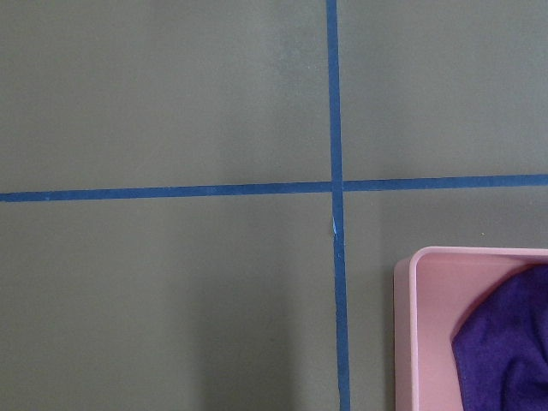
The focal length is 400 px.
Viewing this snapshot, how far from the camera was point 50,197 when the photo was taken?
400mm

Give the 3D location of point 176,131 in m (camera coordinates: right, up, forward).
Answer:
(-0.098, 0.072, 0.394)

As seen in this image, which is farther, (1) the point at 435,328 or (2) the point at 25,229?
(2) the point at 25,229

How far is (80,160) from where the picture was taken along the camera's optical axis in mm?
401

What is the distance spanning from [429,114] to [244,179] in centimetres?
18.5

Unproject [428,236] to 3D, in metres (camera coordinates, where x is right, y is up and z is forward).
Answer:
(0.139, -0.030, 0.359)

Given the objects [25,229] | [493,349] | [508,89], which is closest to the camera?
[493,349]

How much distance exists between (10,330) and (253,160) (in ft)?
0.960

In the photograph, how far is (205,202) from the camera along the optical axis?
38.3 cm

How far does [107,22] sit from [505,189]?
0.427m

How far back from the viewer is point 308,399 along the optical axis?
35.4 centimetres

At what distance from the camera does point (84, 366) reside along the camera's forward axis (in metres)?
0.377

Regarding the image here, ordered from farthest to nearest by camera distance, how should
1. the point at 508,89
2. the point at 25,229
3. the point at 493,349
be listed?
the point at 25,229 > the point at 508,89 > the point at 493,349

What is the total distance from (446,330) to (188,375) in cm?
23.6

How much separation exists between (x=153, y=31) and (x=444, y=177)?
0.324 metres

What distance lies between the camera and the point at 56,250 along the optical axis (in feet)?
1.289

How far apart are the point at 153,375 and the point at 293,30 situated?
35.9 centimetres

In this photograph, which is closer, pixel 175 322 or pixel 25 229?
pixel 175 322

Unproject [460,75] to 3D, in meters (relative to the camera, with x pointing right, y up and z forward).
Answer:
(0.174, 0.121, 0.372)

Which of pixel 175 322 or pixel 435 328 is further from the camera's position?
pixel 175 322

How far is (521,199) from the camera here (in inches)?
13.97

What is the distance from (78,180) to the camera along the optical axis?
0.399m

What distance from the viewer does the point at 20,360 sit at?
0.384 m
